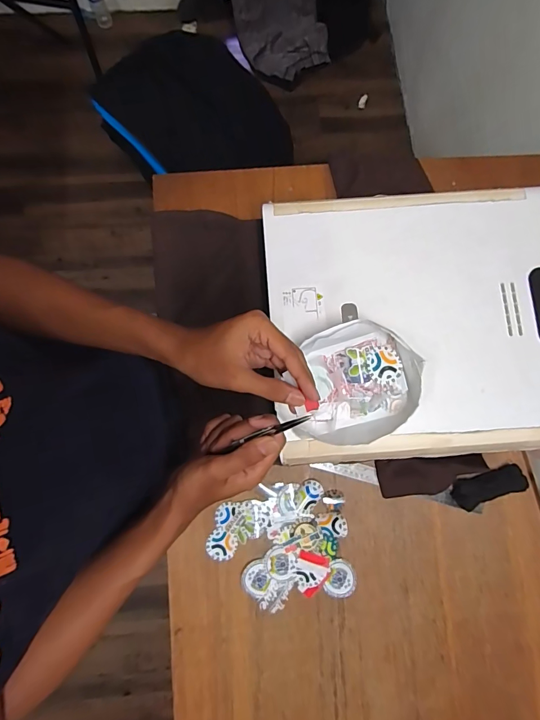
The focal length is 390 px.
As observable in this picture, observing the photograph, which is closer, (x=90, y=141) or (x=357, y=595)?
(x=357, y=595)

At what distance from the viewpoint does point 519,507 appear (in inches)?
29.04

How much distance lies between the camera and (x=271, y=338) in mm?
357

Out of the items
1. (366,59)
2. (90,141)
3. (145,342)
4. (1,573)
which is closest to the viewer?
(1,573)

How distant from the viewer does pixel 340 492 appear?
2.370 ft

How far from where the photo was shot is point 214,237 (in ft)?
2.294

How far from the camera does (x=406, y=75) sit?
5.443 ft

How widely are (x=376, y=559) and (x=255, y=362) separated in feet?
1.679

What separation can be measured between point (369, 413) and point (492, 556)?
0.407 metres

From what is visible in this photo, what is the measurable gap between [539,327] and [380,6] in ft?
6.468

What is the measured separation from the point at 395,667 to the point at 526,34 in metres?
2.020

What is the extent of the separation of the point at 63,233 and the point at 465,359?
162.7 centimetres

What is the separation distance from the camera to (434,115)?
5.315 ft

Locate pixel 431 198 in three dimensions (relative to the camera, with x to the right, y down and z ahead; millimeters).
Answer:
(259, -262, 602)

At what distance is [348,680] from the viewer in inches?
27.53

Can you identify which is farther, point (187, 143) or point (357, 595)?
point (187, 143)

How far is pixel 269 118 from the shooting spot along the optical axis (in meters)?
1.340

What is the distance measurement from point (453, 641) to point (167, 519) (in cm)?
60.9

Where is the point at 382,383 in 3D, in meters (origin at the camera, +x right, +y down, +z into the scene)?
(0.161, 0.031, 0.558)

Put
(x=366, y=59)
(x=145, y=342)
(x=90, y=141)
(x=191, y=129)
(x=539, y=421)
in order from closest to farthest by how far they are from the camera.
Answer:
1. (x=145, y=342)
2. (x=539, y=421)
3. (x=191, y=129)
4. (x=90, y=141)
5. (x=366, y=59)

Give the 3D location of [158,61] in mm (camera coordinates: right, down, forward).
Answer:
(-346, -928, 1136)

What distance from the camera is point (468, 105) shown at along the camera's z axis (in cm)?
156.6
